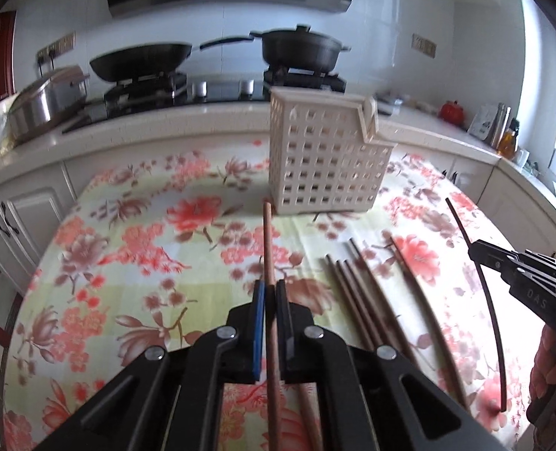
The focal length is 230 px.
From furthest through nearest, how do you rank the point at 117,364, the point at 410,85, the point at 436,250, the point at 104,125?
the point at 410,85, the point at 104,125, the point at 436,250, the point at 117,364

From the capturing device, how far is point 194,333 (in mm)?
170

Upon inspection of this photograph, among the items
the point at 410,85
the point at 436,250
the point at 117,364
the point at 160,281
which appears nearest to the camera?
the point at 117,364

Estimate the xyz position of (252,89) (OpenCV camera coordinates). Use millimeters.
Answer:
(-53, -292, 438)

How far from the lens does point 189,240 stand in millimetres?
254

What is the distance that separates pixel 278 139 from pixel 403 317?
0.741 ft

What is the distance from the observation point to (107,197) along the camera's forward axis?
31.1 cm

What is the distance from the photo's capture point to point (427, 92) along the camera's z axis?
92.5 cm

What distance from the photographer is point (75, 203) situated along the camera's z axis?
0.960 feet

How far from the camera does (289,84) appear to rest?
0.542 meters

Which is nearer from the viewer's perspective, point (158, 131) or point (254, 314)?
point (254, 314)

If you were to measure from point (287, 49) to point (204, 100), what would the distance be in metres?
0.276

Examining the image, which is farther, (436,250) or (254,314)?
(436,250)

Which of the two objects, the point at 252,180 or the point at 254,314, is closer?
the point at 254,314

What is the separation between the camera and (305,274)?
0.229 m

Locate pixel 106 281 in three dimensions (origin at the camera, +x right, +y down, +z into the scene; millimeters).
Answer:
(-184, 59, 195)

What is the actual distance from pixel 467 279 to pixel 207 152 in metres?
0.468

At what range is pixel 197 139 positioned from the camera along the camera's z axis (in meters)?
0.382

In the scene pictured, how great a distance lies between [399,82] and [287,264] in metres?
1.169

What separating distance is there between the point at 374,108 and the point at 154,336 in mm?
369

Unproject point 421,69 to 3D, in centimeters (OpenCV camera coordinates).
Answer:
(75.6, -81.6, 84.0)

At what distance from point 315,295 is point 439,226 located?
10.14 inches

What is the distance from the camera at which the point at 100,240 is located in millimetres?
239
